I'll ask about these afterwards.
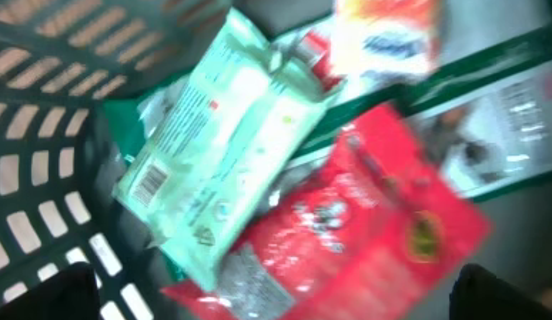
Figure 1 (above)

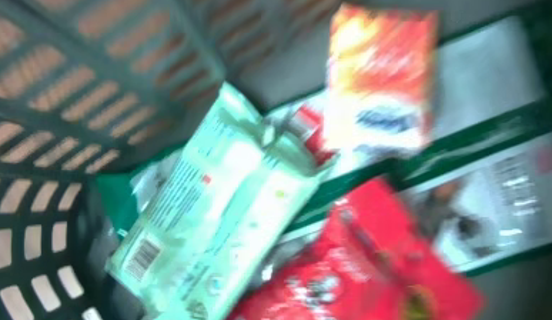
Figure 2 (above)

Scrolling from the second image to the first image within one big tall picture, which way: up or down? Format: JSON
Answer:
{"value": "down"}
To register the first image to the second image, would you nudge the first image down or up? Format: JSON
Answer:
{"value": "down"}
